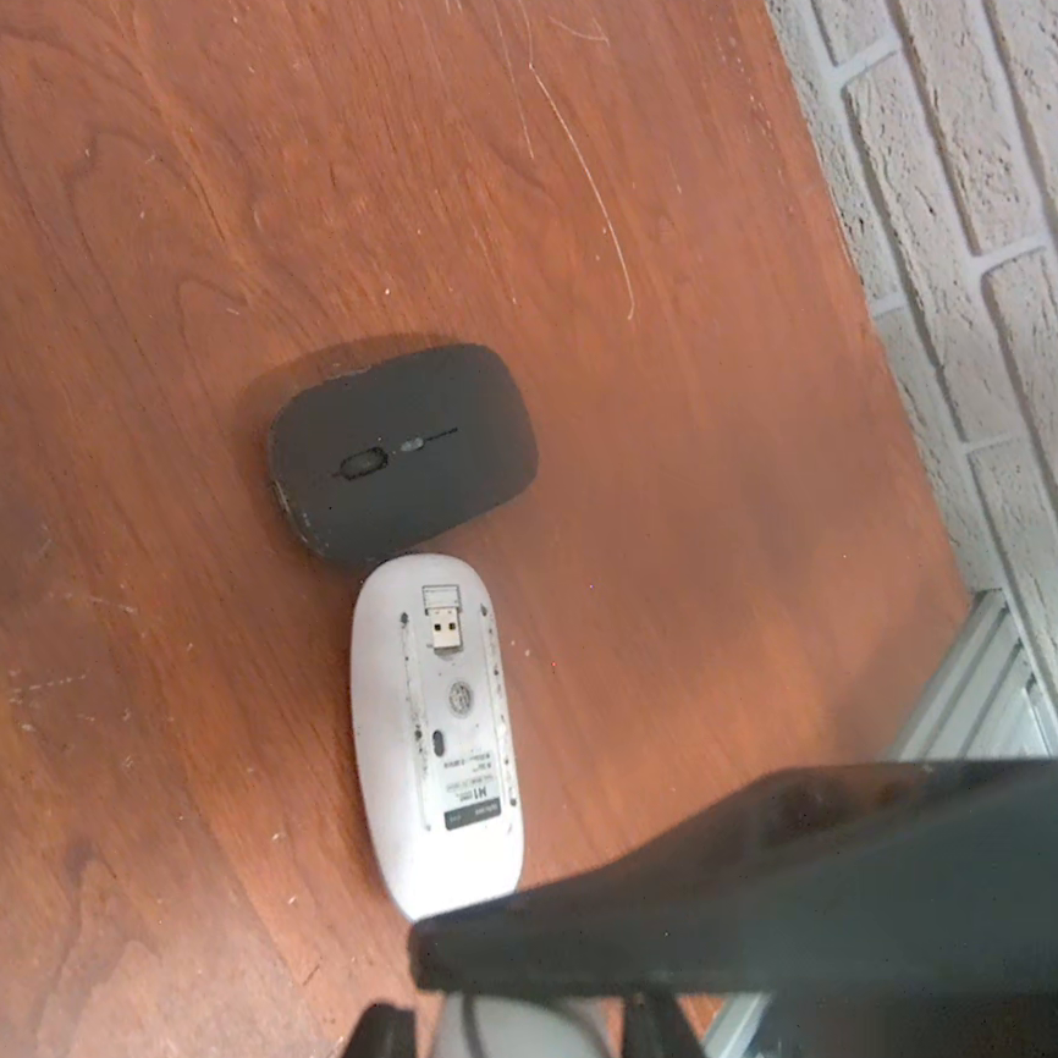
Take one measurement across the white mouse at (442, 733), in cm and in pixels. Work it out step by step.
True span ≈ 5.2 cm
Opposite edges: (355, 745), (508, 724)
Span in the image = √((508 - 355)² + (745 - 724)²) = 154 px
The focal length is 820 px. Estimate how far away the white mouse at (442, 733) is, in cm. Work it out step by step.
Depth = focal length × true span / span in the image = 820 × 5.2 / 154 = 27.7 cm
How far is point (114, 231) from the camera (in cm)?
24.5
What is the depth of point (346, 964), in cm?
25.6
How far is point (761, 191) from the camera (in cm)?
49.9
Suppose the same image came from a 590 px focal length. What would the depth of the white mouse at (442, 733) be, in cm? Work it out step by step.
Depth = focal length × true span / span in the image = 590 × 5.2 / 154 = 19.9 cm
